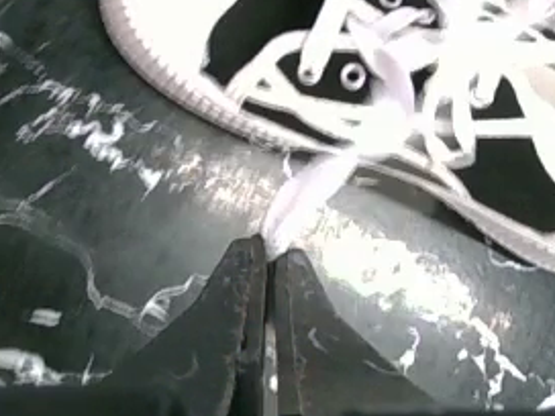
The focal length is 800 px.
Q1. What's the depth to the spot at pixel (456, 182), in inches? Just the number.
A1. 11.4

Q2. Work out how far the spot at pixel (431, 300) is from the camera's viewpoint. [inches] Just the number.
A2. 13.6

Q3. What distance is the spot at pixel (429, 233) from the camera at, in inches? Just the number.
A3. 13.6

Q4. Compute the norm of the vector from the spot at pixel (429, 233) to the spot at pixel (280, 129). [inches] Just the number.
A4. 3.6

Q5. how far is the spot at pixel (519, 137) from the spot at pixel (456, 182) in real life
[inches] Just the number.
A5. 1.2

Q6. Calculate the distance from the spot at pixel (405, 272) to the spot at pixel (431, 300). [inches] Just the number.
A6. 0.7

